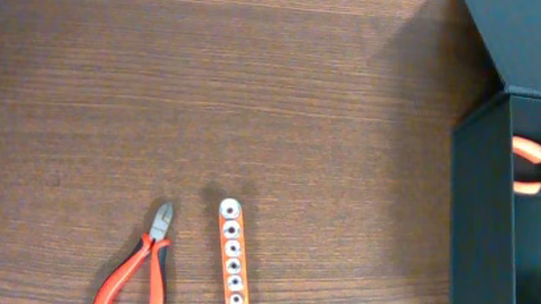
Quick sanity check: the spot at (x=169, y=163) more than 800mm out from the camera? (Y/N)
N
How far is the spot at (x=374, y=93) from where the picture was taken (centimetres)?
around 38.4cm
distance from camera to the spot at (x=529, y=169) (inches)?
around 14.3in
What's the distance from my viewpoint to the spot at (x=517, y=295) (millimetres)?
around 336mm
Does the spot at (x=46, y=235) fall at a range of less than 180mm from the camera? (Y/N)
N
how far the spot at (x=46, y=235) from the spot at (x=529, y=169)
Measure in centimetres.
around 40.4cm
